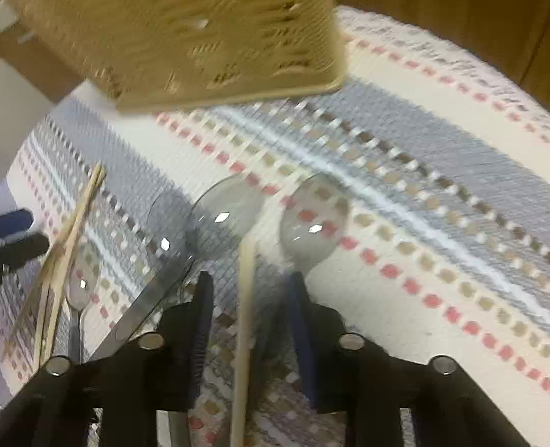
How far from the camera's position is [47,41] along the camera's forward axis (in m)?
0.138

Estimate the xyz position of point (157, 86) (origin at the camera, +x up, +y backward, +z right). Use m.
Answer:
(0.092, -0.186, -0.079)

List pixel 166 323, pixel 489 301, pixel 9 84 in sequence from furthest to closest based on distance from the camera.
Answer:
1. pixel 9 84
2. pixel 489 301
3. pixel 166 323

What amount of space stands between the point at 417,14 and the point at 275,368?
0.359 metres

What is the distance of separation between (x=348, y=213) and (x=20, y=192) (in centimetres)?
30.7

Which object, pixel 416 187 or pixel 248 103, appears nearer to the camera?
pixel 416 187

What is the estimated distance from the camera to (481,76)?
156 millimetres

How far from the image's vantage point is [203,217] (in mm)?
176

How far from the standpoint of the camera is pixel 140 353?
0.073 meters

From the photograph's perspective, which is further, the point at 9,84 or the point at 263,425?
the point at 9,84

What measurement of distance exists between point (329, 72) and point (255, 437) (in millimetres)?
204

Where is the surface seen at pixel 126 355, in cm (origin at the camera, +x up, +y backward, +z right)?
(-3.6, -7.1, -3.9)

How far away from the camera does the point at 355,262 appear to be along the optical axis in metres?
0.148

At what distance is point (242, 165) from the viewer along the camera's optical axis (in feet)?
0.590

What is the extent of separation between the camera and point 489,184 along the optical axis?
0.139m

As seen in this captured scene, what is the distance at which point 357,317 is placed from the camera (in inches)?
5.50

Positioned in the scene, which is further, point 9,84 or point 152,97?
point 9,84

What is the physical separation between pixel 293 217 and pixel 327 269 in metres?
0.033

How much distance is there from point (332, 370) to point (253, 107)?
0.165 meters

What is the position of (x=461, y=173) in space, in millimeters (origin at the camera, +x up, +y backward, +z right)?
(25, -145, 101)

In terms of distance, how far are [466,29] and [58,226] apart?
45.3cm

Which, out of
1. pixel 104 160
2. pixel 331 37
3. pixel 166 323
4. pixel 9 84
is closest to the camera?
pixel 166 323

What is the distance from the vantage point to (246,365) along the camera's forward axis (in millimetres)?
144
